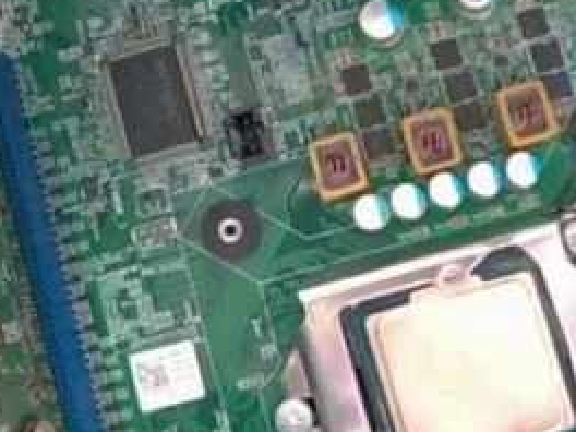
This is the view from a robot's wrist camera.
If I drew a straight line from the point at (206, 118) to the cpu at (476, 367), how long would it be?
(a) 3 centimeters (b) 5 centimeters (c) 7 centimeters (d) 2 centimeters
c
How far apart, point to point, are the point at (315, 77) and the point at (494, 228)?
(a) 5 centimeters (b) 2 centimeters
a
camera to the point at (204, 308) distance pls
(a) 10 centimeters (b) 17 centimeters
b
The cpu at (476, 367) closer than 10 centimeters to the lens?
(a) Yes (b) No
b
